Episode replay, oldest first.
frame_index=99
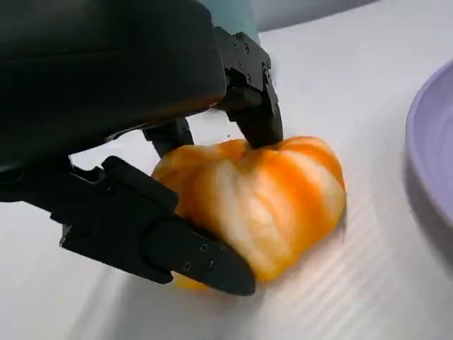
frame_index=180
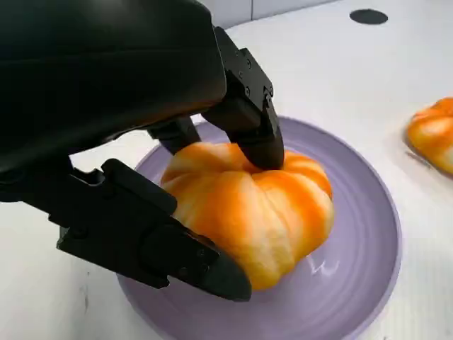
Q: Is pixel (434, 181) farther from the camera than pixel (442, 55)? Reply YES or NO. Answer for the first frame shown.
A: NO
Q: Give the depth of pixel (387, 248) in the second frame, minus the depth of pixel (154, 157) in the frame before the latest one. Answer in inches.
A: -2.3 inches
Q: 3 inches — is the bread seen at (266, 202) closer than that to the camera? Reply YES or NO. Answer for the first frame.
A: NO
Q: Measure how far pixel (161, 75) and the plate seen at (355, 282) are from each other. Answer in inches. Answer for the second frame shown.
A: 7.0 inches
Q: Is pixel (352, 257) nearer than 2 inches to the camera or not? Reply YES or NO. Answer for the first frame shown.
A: NO
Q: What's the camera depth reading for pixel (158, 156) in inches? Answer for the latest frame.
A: 9.2 inches
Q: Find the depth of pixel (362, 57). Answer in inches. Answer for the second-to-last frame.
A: 9.1 inches
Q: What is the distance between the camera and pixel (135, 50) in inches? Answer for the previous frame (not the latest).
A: 2.5 inches
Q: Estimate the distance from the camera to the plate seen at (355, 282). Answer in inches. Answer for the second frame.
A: 7.1 inches
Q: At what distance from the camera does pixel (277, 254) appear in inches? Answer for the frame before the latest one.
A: 4.4 inches
